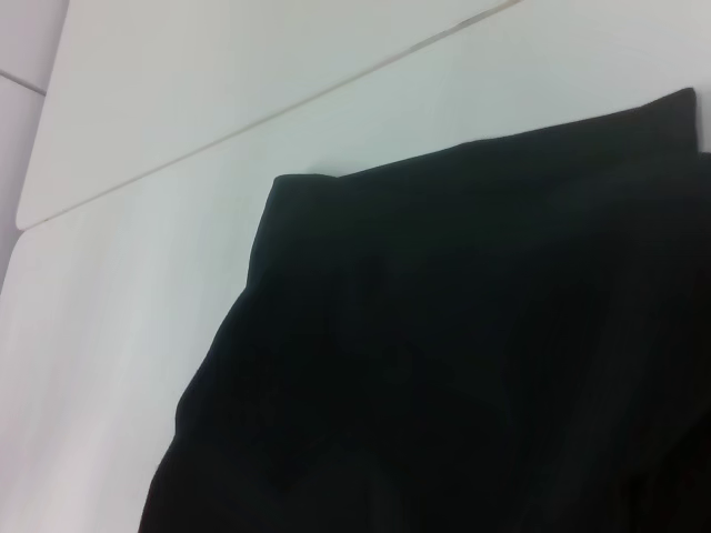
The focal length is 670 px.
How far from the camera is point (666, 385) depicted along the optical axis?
215 mm

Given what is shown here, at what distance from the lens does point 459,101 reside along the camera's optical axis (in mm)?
336

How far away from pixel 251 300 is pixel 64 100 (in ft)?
1.756

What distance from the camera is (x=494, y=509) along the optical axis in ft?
0.792

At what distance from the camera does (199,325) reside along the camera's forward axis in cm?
43.4

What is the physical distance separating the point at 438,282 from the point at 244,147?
0.231m

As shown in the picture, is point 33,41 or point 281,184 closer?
point 281,184

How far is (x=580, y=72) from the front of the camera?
293 mm

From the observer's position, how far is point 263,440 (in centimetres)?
28.8

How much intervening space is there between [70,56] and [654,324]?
2.400 ft

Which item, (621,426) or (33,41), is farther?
(33,41)

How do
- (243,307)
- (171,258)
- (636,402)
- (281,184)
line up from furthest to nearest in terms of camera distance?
1. (171,258)
2. (281,184)
3. (243,307)
4. (636,402)

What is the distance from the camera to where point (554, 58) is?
0.304 m

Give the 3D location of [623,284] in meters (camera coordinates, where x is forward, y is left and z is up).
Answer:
(0.229, -0.088, -0.005)

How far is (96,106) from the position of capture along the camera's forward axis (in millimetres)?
667

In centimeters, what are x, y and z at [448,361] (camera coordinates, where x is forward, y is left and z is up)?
(26.4, -3.4, -3.6)

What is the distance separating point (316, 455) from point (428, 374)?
5.9 cm

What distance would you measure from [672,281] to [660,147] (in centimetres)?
6.3

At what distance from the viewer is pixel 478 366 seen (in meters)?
0.256

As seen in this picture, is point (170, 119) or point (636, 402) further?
point (170, 119)

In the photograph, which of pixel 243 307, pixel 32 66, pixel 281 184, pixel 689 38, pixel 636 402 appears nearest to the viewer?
pixel 636 402

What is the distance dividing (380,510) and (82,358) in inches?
13.87

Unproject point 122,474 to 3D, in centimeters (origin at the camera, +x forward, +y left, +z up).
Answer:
(44.2, 15.6, -13.4)
